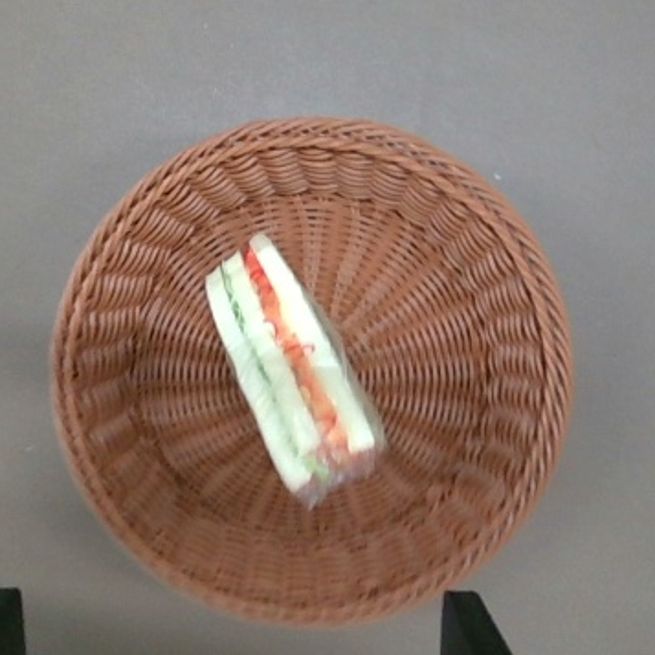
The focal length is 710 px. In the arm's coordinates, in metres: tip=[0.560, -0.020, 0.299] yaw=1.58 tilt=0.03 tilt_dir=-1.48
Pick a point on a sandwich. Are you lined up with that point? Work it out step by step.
Sandwich: at (290, 371)
Going straight down, the gripper lands at: (274, 418)
Offset right in the image ≈ 0.008 m
Offset up in the image ≈ 0.021 m
Image right, in the arm's axes = (cos(yaw), sin(yaw)) = (cos(1.58), sin(1.58)) = (-0.009, 1.000)
Image up, in the arm's axes = (-sin(yaw), cos(yaw)) = (-1.000, -0.009)
Move = offset right × image right + offset up × image up = 0.008 × (-0.009, 1.000) + 0.021 × (-1.000, -0.009) = (-0.021, 0.008) m
Goal = tip + move = (0.560, -0.020) + (-0.021, 0.008) = (0.539, -0.012) m
Distance to move = √((-0.021)² + 0.008²) = 0.022 m
Lined up (within 0.02 m)? 0.022 ≥ 0.02, so no
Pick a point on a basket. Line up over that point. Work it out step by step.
Basket: at (140, 529)
Going straight down, the gripper lands at: (274, 418)
Offset right in the image ≈ -0.085 m
Offset up in the image ≈ -0.084 m
Image right, in the arm's axes = (cos(yaw), sin(yaw)) = (cos(1.58), sin(1.58)) = (-0.009, 1.000)
Image up, in the arm's axes = (-sin(yaw), cos(yaw)) = (-1.000, -0.009)
Move = offset right × image right + offset up × image up = -0.085 × (-0.009, 1.000) + (-0.084) × (-1.000, -0.009) = (0.085, -0.084) m
Goal = tip + move = (0.560, -0.020) + (0.085, -0.084) = (0.645, -0.104) m
Distance to move = √(0.085² + (-0.084)²) = 0.120 m
Lined up before the move (within 0.02 m)? 0.120 ≥ 0.02, so no
